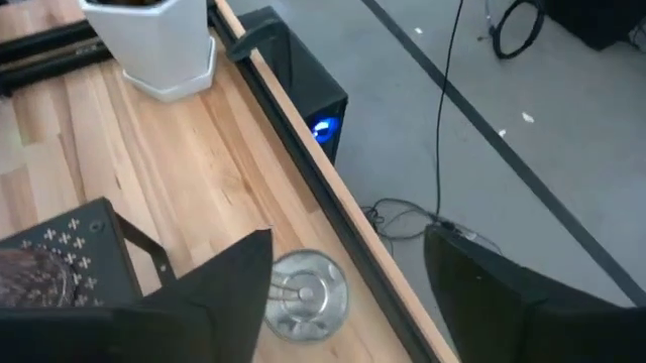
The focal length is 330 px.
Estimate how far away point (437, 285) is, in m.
0.096
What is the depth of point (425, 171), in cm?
140.2
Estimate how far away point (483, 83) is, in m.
1.643
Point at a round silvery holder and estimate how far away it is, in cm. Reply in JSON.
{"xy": [306, 313], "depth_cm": 27.4}
